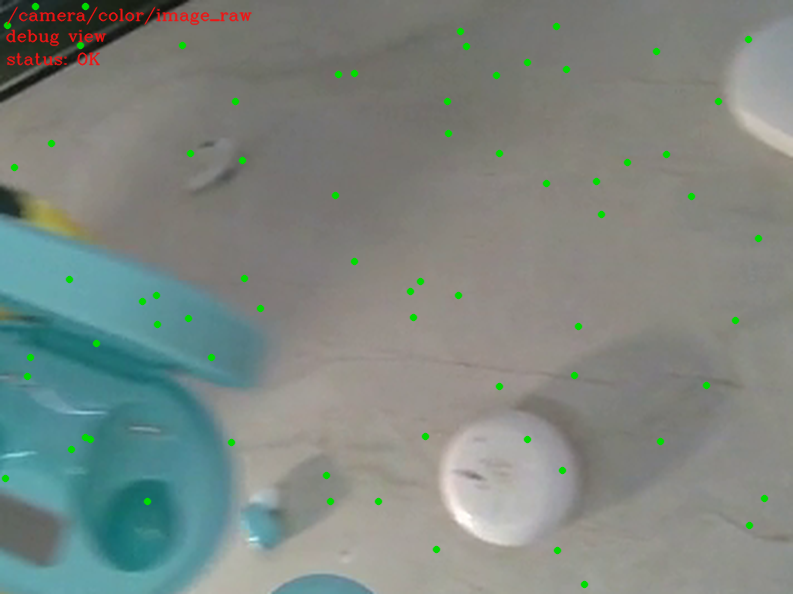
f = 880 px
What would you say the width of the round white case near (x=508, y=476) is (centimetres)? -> 4.9
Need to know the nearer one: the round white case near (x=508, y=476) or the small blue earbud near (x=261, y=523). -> round white case
